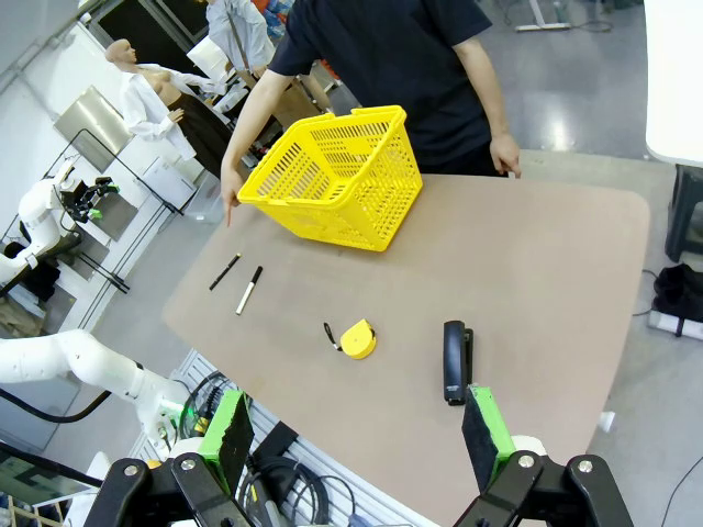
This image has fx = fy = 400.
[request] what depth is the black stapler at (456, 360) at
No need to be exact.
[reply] 53 centimetres
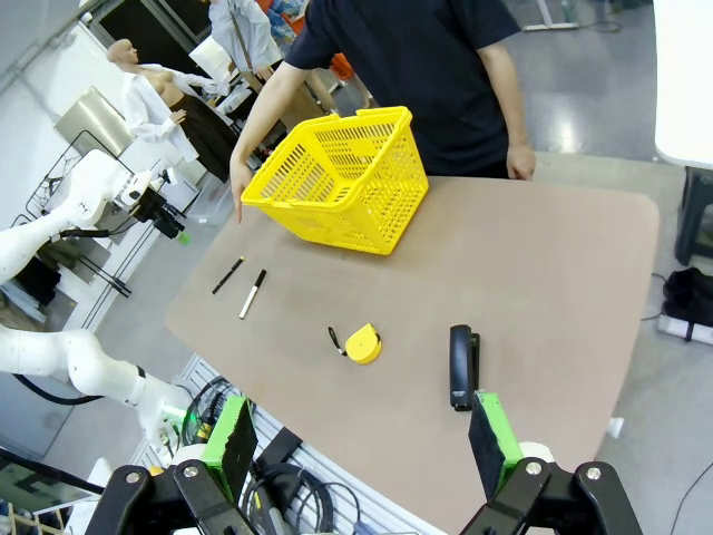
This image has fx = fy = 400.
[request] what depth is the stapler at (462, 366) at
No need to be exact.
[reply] 53 centimetres
